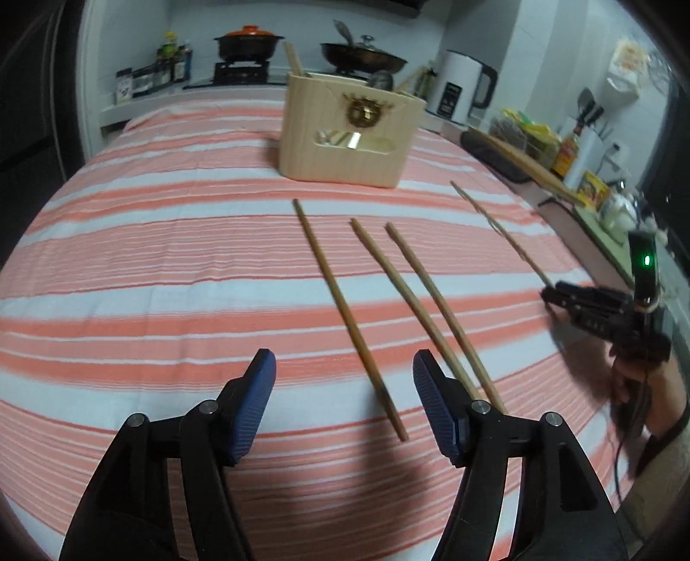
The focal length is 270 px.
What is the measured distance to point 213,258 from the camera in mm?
189

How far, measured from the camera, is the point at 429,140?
0.582 meters

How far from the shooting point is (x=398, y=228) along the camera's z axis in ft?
0.866

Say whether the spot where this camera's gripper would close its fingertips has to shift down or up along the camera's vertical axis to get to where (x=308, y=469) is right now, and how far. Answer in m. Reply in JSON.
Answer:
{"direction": "down", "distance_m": 0.057}

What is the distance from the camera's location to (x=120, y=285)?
15.2 cm

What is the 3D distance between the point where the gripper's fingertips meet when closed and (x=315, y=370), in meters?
0.027

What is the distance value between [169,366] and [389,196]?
285 millimetres

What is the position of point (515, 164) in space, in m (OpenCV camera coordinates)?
(0.373, -0.260, 0.440)

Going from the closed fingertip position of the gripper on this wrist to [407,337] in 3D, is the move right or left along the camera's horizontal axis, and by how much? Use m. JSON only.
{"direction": "right", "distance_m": 0.044}

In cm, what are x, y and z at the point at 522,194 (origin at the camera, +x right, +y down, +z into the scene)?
(37.4, -19.0, 44.0)

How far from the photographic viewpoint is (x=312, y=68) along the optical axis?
35.56 inches

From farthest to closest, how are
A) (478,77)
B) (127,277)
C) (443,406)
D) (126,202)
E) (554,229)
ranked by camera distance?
(478,77)
(554,229)
(126,202)
(127,277)
(443,406)

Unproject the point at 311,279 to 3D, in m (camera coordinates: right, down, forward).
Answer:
(-0.023, -0.004, 0.195)

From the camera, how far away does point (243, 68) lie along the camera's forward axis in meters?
0.621

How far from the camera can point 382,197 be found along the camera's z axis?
11.83 inches

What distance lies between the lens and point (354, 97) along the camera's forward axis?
227 mm

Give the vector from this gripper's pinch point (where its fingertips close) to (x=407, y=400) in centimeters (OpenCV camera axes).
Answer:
(3.9, 3.4, 1.4)

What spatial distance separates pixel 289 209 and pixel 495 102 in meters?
0.964

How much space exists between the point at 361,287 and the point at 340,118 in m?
0.187

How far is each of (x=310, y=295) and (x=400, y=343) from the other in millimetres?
70

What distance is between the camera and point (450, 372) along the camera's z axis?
162 millimetres

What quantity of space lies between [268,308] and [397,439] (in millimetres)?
113

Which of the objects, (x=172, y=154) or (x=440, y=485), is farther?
(x=172, y=154)

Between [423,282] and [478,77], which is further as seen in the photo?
[478,77]

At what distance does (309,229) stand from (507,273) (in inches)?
8.57

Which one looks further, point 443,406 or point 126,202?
point 126,202

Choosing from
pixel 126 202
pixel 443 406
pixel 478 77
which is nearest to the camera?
pixel 443 406
